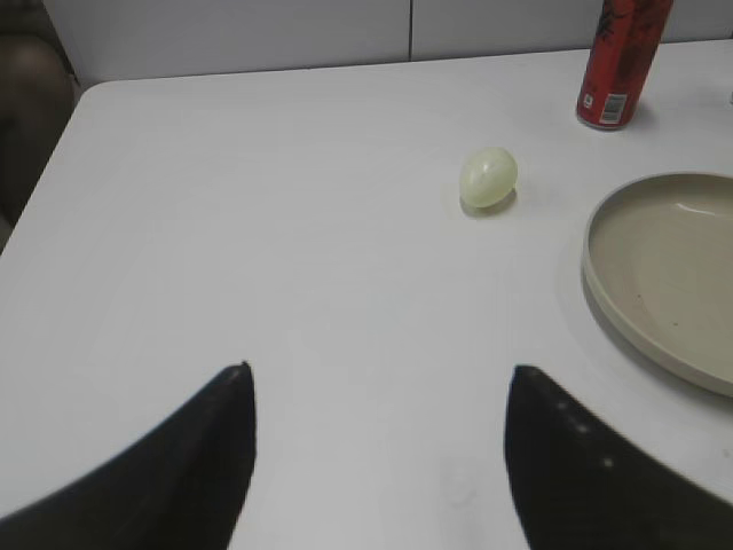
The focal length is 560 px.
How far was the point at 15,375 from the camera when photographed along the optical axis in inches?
15.27

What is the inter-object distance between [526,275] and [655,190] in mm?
129

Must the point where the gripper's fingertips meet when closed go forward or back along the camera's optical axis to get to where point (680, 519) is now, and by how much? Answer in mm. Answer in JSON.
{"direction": "back", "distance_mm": 52}

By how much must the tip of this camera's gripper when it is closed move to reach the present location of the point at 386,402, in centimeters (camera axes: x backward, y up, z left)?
(-23.7, -5.7, -1.0)

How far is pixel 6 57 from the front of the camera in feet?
2.354

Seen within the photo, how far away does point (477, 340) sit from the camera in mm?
385

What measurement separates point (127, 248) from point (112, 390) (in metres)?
0.134

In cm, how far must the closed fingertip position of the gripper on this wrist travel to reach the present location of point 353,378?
25.5

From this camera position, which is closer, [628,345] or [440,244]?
[628,345]

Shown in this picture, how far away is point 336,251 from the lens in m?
0.450

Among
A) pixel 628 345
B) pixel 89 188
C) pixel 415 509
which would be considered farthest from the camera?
pixel 89 188

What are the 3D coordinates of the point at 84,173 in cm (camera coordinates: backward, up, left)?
(-53.6, 7.8, 26.6)

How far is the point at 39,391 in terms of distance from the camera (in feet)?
1.241

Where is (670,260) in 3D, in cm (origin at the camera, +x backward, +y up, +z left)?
(-41.8, -0.3, -22.4)

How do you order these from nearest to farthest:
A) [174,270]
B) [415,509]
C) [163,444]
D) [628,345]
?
1. [163,444]
2. [415,509]
3. [628,345]
4. [174,270]

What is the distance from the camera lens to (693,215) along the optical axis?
1.464ft

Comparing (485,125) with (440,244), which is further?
(485,125)

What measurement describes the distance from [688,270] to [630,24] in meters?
0.211

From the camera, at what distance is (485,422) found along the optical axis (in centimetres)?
34.6

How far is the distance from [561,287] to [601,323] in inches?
1.54

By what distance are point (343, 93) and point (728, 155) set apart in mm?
377

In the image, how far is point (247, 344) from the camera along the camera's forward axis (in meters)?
0.394

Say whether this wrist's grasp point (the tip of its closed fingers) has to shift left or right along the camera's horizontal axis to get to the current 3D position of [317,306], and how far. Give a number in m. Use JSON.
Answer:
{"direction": "left", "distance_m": 0.039}

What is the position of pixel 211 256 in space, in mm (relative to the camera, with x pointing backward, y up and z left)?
(-453, 0, 125)

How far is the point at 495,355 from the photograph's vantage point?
1.236 feet

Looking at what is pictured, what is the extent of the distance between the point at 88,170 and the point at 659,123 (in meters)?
0.551
